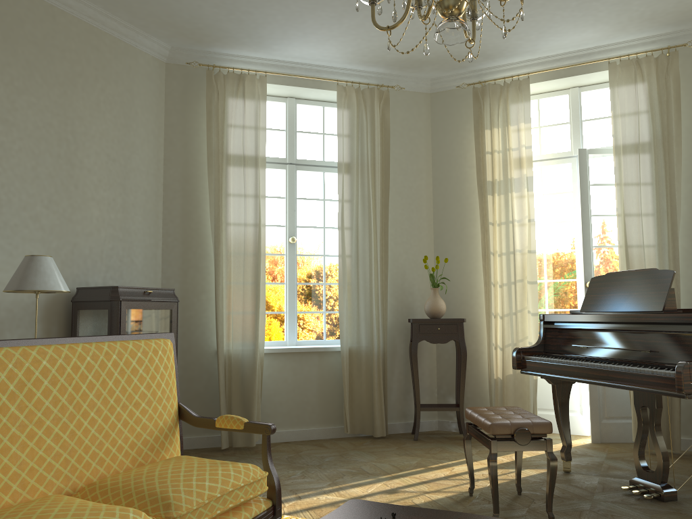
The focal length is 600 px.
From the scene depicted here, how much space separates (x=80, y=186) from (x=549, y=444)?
12.4ft

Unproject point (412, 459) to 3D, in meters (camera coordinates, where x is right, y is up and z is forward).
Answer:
(0.54, -1.61, 4.83)

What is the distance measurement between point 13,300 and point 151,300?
0.90 meters

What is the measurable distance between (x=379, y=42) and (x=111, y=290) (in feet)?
10.3

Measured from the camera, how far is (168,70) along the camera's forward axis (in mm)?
5522

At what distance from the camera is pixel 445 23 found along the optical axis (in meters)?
2.08

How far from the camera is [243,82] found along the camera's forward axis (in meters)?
5.51

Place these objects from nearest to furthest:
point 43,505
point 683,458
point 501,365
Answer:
point 43,505
point 683,458
point 501,365

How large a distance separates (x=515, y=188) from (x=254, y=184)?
2.45 m

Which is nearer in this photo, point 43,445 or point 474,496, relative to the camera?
point 43,445

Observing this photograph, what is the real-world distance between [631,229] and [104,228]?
4406mm

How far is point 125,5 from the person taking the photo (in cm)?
470

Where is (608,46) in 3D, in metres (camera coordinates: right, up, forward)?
(2.40, 1.95, 5.48)

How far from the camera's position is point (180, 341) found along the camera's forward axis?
17.5 ft

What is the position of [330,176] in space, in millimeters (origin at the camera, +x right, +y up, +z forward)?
(-159, 864, 6255)

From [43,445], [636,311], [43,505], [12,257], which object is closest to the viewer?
[43,505]

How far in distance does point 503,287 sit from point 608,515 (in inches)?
99.2

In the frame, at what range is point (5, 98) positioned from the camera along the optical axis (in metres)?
4.11

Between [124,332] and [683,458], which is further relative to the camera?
[683,458]

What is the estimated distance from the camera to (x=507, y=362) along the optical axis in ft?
18.4

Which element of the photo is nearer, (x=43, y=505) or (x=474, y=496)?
(x=43, y=505)

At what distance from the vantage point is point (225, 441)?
5164 mm

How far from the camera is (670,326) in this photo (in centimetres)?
344
